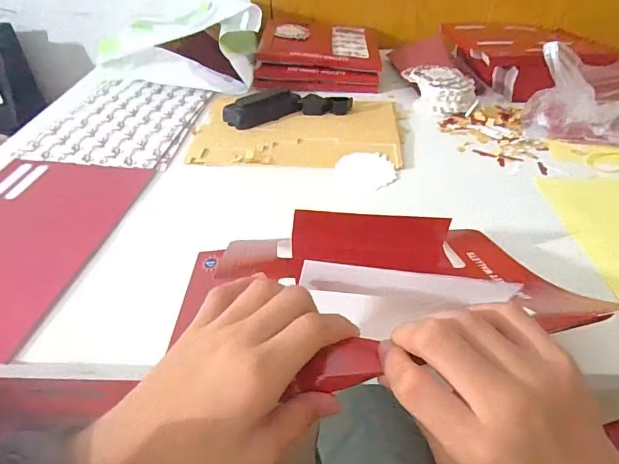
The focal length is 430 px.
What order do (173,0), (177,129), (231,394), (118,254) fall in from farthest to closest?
(173,0)
(177,129)
(118,254)
(231,394)

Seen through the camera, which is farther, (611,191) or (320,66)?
(320,66)

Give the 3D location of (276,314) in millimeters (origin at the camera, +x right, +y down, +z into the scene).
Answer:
(-16, 40, 210)

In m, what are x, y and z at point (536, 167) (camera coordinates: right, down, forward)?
(0.270, -0.076, 0.510)

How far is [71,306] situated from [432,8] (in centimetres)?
82.5

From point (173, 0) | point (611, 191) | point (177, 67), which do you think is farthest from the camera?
point (173, 0)

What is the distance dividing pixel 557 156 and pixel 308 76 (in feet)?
1.232

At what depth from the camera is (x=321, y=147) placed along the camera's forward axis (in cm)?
53.6

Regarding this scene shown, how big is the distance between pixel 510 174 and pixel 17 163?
57.7cm

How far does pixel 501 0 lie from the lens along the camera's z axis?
33.18 inches

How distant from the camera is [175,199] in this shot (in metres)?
0.458

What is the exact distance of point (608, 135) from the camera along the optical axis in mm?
552

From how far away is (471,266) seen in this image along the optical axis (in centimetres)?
33.5

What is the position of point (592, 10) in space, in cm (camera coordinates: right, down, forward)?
(55.9, -43.7, 84.3)

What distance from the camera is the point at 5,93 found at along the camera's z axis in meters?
0.860

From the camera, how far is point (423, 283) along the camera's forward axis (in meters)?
0.252

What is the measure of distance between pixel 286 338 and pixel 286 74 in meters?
0.568

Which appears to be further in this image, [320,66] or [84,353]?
[320,66]

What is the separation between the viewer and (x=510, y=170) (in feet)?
1.664

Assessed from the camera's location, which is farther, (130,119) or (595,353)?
(130,119)

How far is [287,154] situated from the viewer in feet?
1.726

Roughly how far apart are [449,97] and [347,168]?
21.0 centimetres

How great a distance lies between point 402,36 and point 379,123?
1.318 ft
